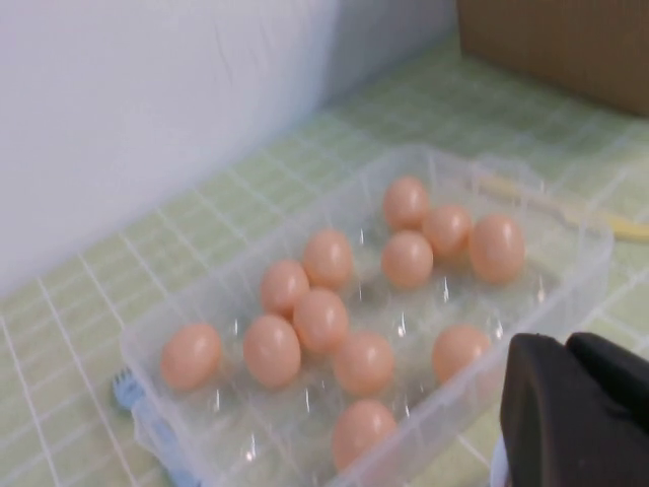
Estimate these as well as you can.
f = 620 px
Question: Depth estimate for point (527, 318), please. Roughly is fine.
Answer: 41 centimetres.

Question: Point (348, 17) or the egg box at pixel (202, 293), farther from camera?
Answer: Point (348, 17).

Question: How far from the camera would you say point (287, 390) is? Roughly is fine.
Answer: 47 centimetres.

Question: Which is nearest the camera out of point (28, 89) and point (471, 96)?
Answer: Point (28, 89).

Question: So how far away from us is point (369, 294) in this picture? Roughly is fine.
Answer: 53 centimetres.

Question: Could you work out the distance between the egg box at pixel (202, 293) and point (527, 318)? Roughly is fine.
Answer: 26 centimetres.

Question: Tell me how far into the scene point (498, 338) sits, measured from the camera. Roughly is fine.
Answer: 46 centimetres.

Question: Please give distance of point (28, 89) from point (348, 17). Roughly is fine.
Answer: 39 centimetres.

